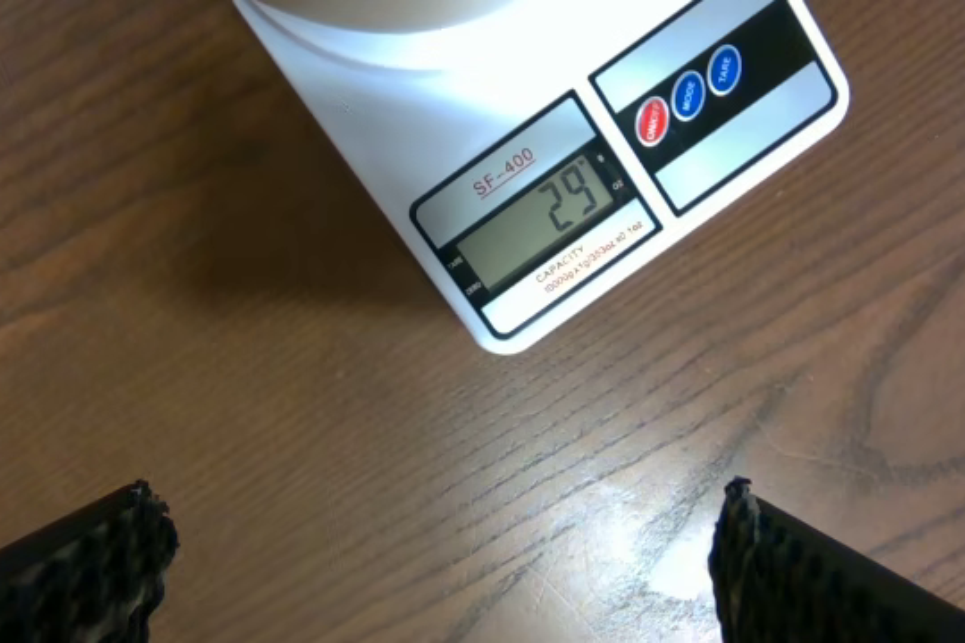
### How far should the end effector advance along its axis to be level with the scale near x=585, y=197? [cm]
12.2

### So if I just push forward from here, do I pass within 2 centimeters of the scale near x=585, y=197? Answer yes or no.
no

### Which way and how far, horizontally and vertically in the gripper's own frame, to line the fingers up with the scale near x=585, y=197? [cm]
right 4.7 / up 2.4

